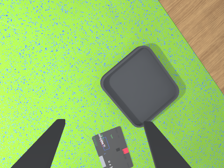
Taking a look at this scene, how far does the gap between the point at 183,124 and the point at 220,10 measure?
40.98 inches

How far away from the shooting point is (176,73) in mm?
332

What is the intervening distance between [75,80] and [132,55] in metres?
0.103

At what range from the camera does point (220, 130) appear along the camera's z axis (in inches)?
14.63

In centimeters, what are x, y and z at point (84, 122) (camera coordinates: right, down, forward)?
(-4.7, 6.5, 31.0)

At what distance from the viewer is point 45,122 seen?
29.7cm

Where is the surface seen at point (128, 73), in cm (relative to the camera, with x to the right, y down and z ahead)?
(2.9, -1.7, 31.0)

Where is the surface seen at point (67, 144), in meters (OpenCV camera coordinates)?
(-0.076, 0.104, 0.310)

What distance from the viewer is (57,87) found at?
0.292 m

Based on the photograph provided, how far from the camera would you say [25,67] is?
277 millimetres

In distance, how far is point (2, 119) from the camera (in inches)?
11.10

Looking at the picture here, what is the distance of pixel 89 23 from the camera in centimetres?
28.7

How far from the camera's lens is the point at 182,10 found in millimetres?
1055

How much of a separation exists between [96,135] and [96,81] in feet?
0.307

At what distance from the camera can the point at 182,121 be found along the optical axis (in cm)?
35.0
